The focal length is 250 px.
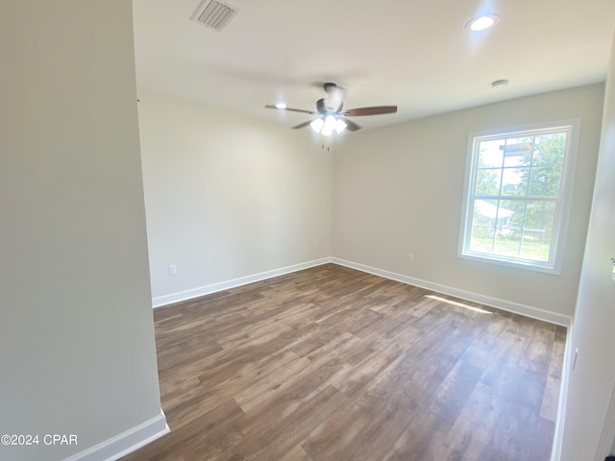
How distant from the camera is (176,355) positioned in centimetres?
232

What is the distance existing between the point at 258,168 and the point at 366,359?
310 cm

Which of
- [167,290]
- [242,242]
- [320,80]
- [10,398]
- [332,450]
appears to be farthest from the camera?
[242,242]

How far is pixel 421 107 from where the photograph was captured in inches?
132

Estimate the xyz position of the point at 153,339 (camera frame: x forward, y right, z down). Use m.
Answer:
(1.49, -0.91, 0.64)

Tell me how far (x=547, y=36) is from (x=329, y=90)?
172 centimetres

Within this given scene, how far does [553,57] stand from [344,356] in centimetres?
309

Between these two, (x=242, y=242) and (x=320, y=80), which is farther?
(x=242, y=242)

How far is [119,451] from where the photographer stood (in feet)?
4.70

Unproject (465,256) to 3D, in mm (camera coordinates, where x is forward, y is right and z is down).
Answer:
(3582, 2229, 373)

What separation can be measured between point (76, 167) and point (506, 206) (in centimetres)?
418

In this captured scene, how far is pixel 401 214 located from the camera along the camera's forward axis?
423cm

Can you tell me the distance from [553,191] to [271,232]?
377 cm

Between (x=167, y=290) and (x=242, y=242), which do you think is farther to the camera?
(x=242, y=242)

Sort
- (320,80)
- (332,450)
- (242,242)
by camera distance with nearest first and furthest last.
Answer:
(332,450) < (320,80) < (242,242)

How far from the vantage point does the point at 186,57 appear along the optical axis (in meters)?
2.17

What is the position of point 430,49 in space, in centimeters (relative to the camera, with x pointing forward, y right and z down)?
(199, 96, -142)

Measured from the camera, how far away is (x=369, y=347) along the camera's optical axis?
8.13 feet

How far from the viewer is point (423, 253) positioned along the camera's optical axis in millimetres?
4016

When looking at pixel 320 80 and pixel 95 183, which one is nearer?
pixel 95 183

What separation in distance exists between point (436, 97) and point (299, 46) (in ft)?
6.21

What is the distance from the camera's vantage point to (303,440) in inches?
60.7

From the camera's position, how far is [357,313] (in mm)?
3154
